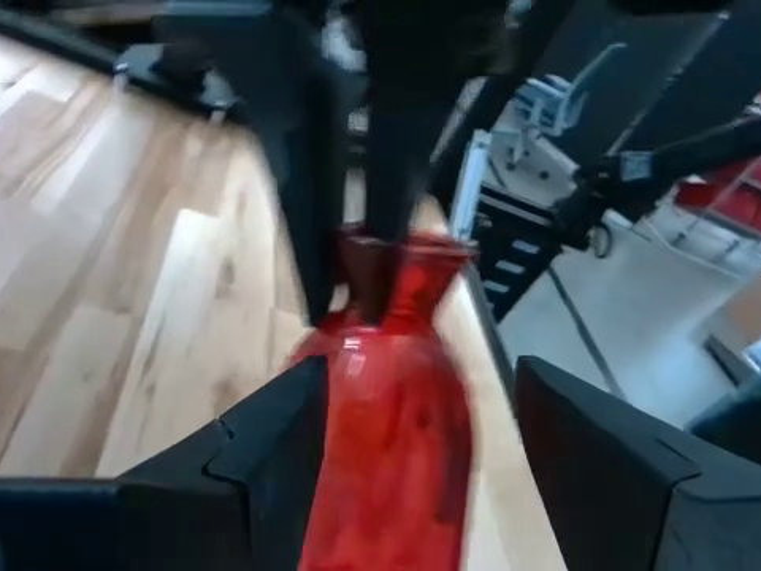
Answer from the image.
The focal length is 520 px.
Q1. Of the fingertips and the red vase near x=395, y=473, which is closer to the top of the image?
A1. the fingertips

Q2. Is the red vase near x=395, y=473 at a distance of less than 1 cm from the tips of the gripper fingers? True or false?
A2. false

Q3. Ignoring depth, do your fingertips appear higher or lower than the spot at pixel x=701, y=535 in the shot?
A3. higher

